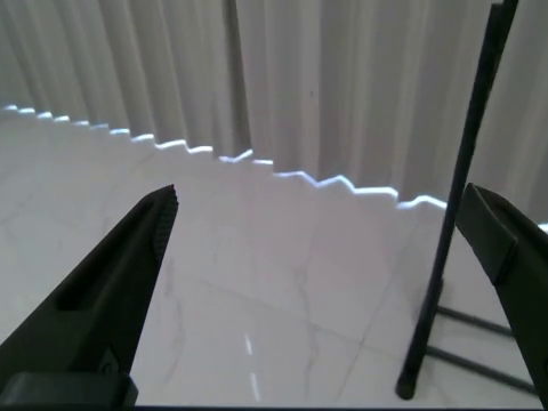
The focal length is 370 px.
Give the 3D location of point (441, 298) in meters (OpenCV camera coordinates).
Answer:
(0.479, 0.266, 1.031)

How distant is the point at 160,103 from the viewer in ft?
6.184

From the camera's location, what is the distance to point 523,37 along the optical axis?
102.5 cm

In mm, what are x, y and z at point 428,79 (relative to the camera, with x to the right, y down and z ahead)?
(518, -421, 1209)

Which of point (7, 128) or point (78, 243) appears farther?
point (7, 128)

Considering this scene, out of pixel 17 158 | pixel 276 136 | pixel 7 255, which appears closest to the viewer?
pixel 7 255

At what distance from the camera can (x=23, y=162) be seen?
1808mm

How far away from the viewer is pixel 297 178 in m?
1.560

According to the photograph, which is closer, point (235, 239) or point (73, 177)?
point (235, 239)

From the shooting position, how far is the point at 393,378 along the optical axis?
813 mm

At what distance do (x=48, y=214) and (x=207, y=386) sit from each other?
1.013m

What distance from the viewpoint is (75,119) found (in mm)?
2217

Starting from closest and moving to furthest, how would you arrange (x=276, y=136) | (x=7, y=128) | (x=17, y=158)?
(x=276, y=136)
(x=17, y=158)
(x=7, y=128)

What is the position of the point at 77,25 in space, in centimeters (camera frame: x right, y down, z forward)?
(-94.7, -86.9, 180.7)

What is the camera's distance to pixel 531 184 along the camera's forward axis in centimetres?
119.2

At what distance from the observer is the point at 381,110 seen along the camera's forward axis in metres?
1.357

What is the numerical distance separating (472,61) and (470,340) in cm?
82.8

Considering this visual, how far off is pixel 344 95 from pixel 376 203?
0.437 m

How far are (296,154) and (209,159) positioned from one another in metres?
0.414

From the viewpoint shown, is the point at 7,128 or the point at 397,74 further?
the point at 7,128

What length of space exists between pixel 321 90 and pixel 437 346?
3.145 ft

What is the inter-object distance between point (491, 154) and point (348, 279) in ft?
2.176

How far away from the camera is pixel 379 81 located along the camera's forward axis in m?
1.307
